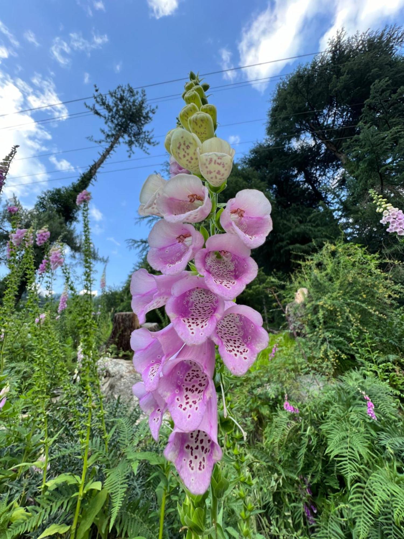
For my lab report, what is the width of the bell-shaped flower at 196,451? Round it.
around 3 cm
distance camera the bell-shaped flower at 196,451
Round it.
around 16 cm
